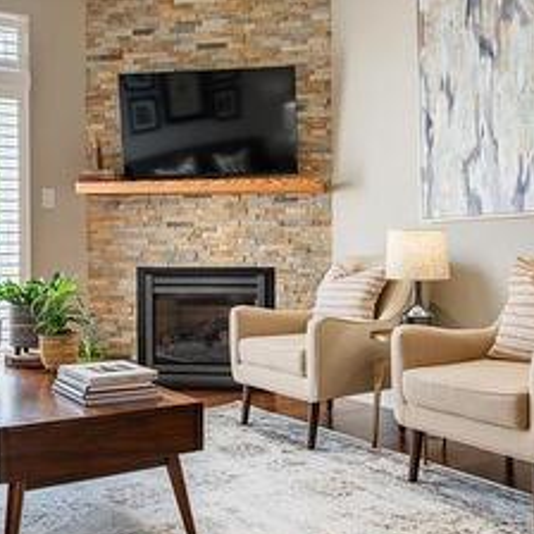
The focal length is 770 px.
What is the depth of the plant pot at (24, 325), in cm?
309.0
